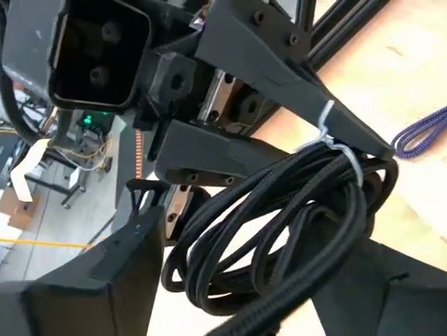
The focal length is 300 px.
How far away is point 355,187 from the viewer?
0.091 m

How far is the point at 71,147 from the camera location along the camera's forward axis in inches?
173.74

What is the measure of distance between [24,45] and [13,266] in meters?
6.263

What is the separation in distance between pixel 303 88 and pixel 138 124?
3.03 inches

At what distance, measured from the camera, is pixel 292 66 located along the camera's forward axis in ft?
0.432

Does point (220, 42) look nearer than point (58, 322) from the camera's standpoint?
No

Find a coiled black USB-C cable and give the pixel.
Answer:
[274,224]

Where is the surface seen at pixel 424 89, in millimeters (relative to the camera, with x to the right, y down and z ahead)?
(219, -85, 347)

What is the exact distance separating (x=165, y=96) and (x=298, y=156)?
6.4 centimetres

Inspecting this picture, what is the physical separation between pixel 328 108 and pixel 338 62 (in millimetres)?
409

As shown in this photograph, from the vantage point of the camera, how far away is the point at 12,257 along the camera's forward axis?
5138mm

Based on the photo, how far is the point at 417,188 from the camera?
0.308 metres

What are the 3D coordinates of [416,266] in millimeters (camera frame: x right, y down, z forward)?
(41, 21, 66)

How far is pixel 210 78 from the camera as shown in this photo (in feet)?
0.457

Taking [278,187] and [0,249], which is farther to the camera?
[0,249]

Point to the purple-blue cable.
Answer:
[446, 117]

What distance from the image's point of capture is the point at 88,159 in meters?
4.491

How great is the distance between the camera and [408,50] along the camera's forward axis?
0.383m
